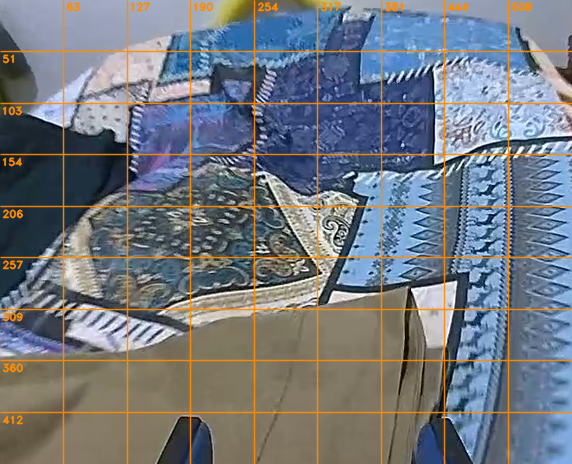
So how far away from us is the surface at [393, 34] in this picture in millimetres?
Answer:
622 mm.
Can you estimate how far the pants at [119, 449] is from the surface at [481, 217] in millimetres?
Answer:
281 mm.
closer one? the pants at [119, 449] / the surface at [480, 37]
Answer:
The pants at [119, 449].
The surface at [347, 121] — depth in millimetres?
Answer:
550 mm.
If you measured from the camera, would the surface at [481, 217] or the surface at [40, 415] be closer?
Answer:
The surface at [40, 415].
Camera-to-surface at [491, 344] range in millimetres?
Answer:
271 mm.
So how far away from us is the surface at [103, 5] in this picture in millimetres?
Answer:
1462 mm.
